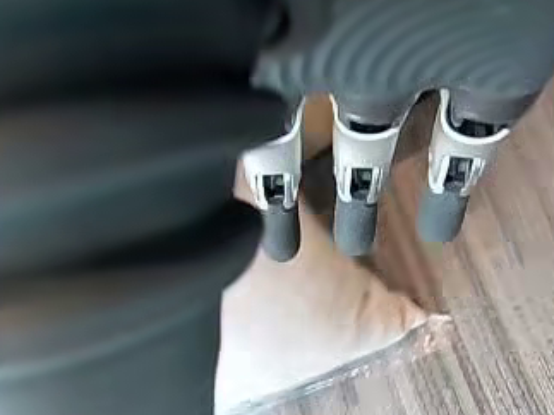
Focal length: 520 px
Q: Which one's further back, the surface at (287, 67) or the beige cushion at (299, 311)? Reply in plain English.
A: Looks like the beige cushion at (299, 311).
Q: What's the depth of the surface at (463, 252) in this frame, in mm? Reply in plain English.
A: Estimated at 606 mm.
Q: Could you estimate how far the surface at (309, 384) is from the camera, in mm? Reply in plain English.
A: 677 mm, roughly.
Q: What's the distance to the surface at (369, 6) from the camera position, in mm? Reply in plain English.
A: Approximately 73 mm.
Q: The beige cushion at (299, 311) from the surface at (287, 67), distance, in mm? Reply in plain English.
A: ~527 mm
